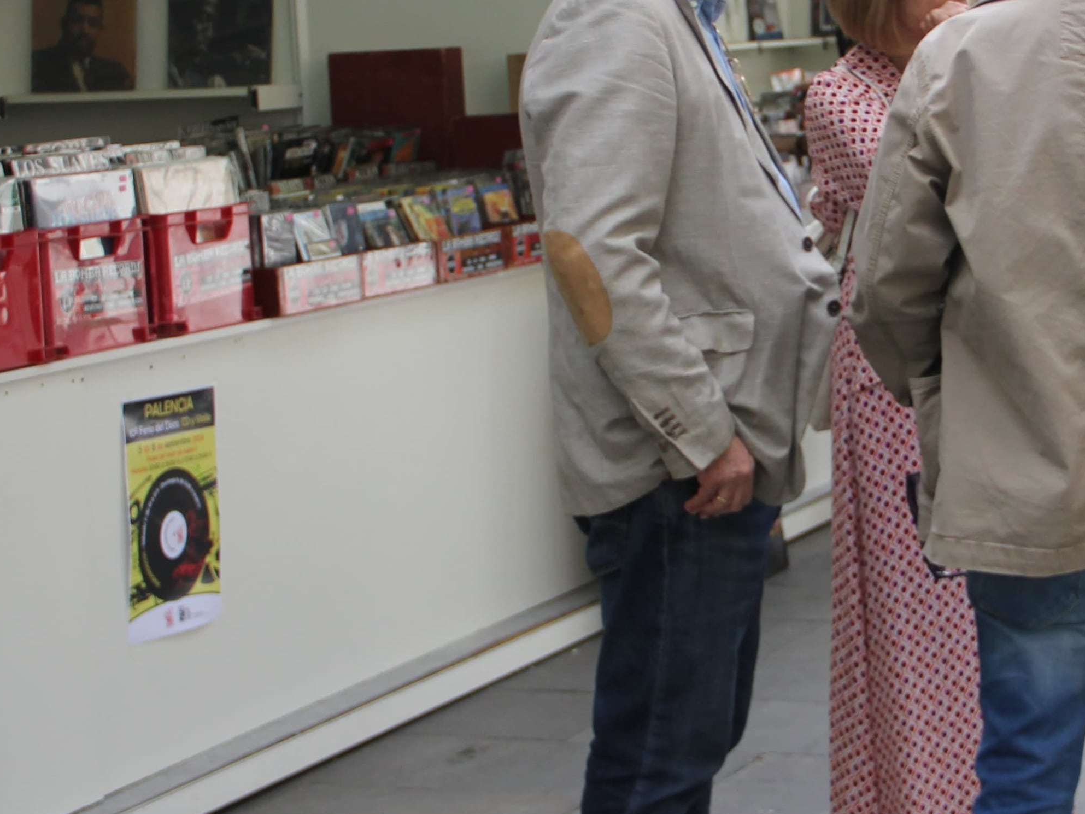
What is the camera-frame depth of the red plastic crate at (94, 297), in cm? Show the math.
Opposite edges: (85, 223), (98, 351)
Real size across the view ≈ 24.7 cm
Size in pixels = sqrt((98 - 85)^2 + (351 - 223)^2) = 129 px
Focal length ≈ 2350 px
Depth = focal length * real size / size in pixels = 2350 * 24.7 / 129 = 450.0 cm
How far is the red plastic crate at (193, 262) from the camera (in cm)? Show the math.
Opposite edges: (194, 210), (205, 330)
Real size across the view ≈ 24.4 cm
Size in pixels = sqrt((205 - 194)^2 + (330 - 210)^2) = 121 px
Depth = focal length * real size / size in pixels = 2350 * 24.4 / 121 = 473.9 cm
